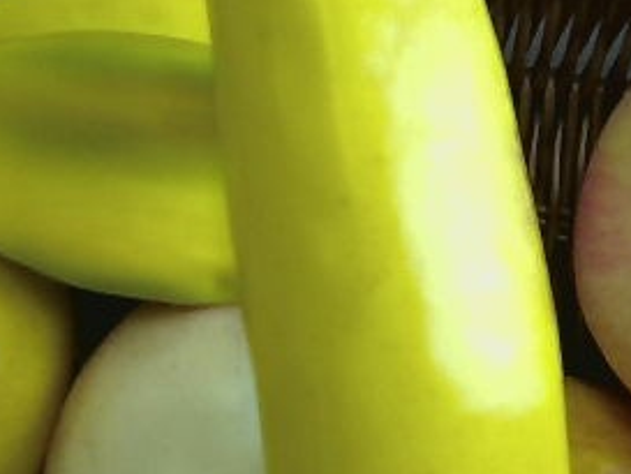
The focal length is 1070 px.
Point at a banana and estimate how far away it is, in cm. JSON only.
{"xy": [398, 308], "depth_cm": 10.4}
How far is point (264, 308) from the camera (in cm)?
11.2
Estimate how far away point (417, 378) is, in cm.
10.4
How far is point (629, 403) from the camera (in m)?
0.207
